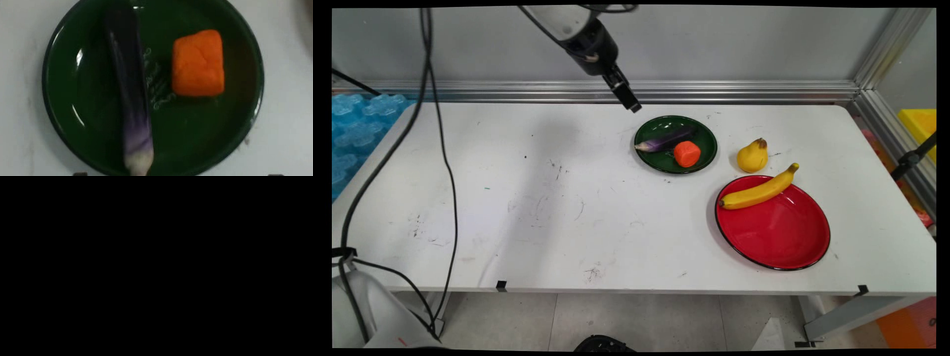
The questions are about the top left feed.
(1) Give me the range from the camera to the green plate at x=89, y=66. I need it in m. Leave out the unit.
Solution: 0.435
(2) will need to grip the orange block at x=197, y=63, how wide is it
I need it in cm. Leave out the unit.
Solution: 4.7
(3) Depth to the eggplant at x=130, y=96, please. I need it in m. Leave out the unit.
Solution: 0.383
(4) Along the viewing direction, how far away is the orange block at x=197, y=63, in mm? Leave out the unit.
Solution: 379
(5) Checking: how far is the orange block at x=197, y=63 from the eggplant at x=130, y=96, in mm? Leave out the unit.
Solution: 71
